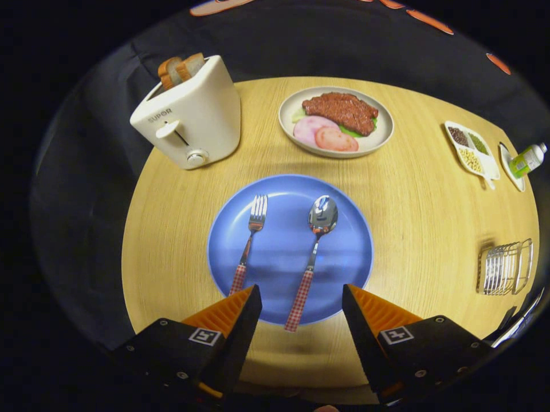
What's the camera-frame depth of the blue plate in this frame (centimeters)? Roughly 22.6 cm
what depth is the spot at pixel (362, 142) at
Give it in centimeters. Roughly 27.3 cm
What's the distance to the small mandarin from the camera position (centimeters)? There isn't a small mandarin in this view.
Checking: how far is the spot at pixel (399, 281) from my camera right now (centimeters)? Roughly 19.3 cm
